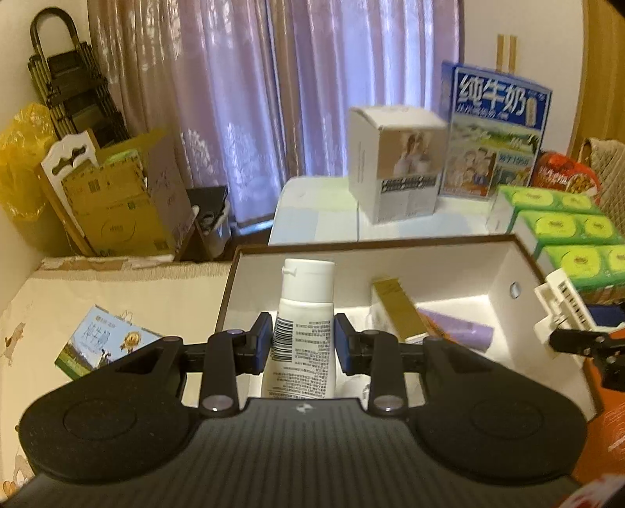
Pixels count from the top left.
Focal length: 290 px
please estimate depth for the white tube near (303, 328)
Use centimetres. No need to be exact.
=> 14 centimetres
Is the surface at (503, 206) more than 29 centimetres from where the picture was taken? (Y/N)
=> Y
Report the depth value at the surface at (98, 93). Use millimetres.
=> 1158 millimetres
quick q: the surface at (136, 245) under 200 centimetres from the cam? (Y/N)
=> Y
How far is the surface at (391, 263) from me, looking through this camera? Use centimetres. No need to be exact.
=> 32 centimetres
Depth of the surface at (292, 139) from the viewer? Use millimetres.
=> 1348 millimetres
